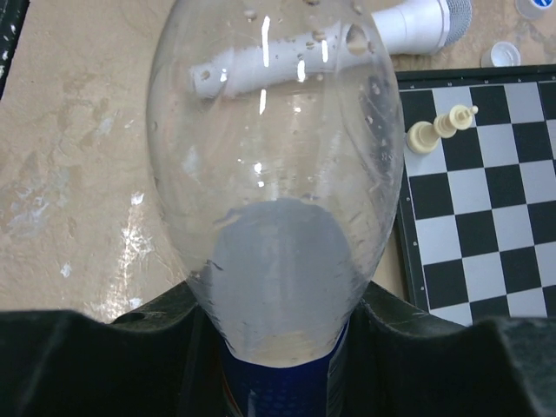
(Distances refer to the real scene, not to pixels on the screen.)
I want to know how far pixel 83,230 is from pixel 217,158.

0.110 metres

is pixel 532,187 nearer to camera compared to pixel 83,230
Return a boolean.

False

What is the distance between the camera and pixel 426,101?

0.280 metres

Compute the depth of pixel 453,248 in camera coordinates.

0.273 metres

